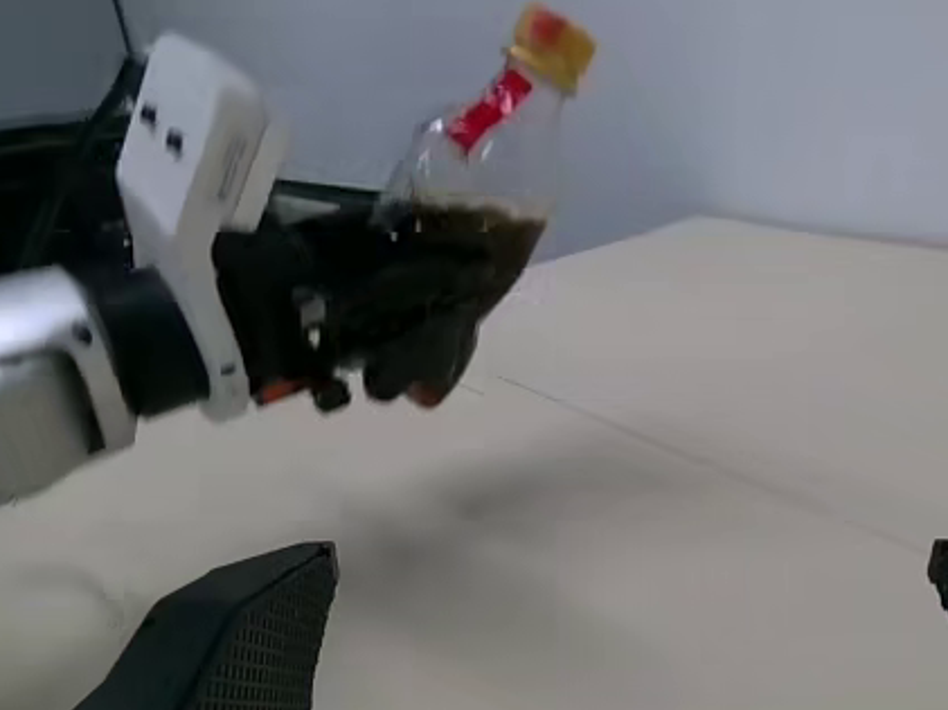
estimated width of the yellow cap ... 2.8 centimetres.
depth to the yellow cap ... 30.7 centimetres.
